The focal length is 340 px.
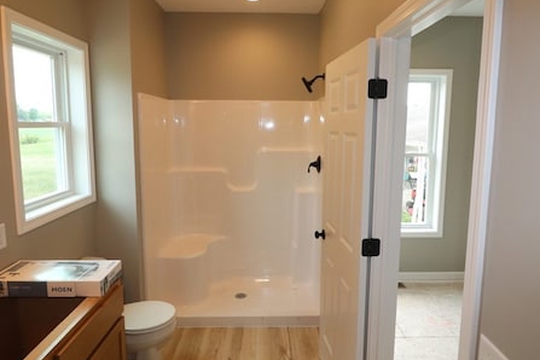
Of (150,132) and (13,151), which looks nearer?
(13,151)

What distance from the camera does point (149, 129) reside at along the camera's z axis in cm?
275

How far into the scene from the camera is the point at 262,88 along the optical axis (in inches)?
133

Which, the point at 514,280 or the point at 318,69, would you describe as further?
the point at 318,69

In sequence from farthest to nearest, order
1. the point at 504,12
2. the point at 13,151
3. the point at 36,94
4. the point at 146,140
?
the point at 146,140 > the point at 36,94 > the point at 13,151 > the point at 504,12

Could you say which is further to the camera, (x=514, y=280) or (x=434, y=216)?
(x=434, y=216)

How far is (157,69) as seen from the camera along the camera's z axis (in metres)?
2.96

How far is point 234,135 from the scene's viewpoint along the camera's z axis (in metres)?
3.46

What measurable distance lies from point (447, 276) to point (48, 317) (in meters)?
3.61

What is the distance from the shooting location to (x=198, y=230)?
3.55 m

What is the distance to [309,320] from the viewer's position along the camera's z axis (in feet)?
9.62

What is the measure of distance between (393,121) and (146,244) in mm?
2076

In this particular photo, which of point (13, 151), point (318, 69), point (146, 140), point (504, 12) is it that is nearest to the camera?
point (504, 12)

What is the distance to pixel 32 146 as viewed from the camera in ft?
6.58

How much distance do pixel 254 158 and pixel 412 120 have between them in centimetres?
171

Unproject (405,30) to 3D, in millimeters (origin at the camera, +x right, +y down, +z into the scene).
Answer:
(538, -596, 1339)

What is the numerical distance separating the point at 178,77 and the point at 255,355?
2.54 metres

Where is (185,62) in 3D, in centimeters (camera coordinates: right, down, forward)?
(-82, -115, 329)

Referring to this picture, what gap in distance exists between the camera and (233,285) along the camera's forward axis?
11.4ft

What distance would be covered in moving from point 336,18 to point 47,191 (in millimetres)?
2270

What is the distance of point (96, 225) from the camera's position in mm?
2484

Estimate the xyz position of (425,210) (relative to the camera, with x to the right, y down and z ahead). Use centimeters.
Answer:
(167, 32, 368)

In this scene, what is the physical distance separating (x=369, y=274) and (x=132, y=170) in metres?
1.75
